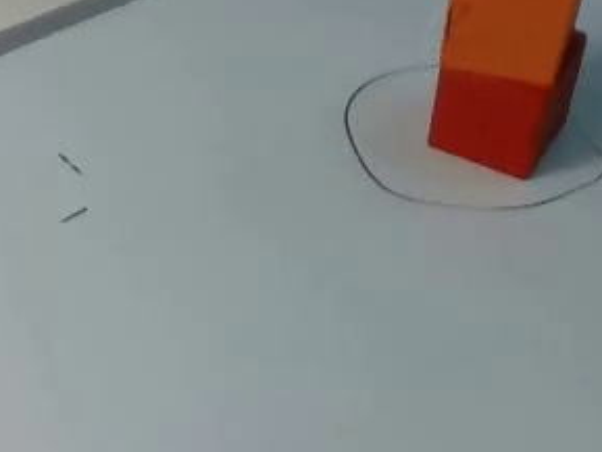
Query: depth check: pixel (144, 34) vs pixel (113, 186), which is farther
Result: pixel (144, 34)
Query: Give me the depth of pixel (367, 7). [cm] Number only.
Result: 68.6
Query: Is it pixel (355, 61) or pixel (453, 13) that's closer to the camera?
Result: pixel (453, 13)
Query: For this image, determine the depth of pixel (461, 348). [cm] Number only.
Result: 51.3
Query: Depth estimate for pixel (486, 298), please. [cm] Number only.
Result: 53.3
